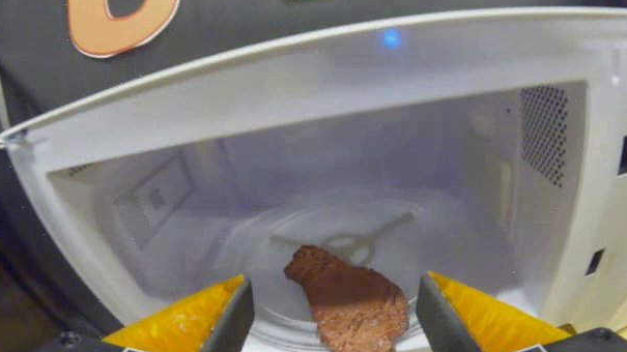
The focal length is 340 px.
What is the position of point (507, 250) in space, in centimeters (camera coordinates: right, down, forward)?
(15.4, 7.1, 22.8)

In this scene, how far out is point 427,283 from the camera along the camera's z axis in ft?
0.436

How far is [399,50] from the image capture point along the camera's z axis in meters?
0.103

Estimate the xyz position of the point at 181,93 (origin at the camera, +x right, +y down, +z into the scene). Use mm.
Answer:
(-50, -35, 115)

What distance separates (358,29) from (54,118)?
14.6cm

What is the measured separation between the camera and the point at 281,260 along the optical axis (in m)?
0.308

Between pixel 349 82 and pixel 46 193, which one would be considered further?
pixel 46 193

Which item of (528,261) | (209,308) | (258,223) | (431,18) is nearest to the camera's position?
(431,18)

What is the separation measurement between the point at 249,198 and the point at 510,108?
1.101ft

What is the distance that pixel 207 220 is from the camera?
1.187 ft

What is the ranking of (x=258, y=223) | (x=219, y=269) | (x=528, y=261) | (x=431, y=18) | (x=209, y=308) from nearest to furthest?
(x=431, y=18), (x=209, y=308), (x=528, y=261), (x=219, y=269), (x=258, y=223)

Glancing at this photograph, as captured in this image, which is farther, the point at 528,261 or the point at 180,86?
the point at 528,261

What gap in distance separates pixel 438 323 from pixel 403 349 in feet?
0.373

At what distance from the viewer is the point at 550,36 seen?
0.304 ft

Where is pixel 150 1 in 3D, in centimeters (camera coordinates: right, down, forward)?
(-31.6, -36.9, 49.4)

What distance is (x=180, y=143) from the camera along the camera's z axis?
0.127 m

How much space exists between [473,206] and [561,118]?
185mm

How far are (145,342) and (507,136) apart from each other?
250 millimetres

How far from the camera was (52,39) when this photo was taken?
1.701ft

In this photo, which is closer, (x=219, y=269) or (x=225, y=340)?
(x=225, y=340)

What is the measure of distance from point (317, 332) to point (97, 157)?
0.193 meters

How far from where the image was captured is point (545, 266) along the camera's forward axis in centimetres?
16.8

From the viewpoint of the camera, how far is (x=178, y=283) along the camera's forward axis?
0.839ft
